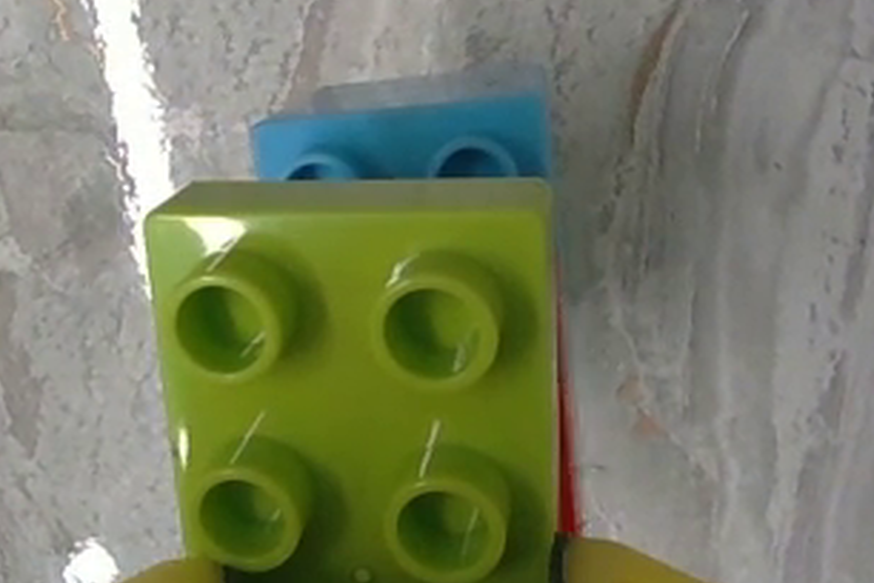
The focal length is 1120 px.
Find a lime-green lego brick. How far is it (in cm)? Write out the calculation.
Location: (358, 344)
Opposite edges: (187, 530), (553, 526)
Size in pixels = √((553 − 187)² + (530 − 526)²) = 366 px
Actual size ≈ 2.9 cm
Depth = focal length × actual size / size in pixels = 1120 × 2.9 / 366 = 8.9 cm
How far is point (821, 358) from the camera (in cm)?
19.2
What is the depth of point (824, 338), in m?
0.192
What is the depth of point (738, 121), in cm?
18.7
